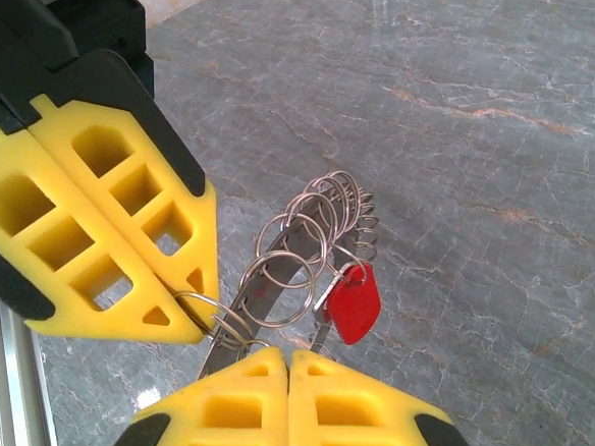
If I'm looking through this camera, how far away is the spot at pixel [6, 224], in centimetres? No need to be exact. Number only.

8

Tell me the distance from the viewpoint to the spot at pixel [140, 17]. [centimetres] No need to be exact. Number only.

12

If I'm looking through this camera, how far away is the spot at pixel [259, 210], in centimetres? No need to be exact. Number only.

35

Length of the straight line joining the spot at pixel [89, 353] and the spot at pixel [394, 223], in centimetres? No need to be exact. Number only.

26

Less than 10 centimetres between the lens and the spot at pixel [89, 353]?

no

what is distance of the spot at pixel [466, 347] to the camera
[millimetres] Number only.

252

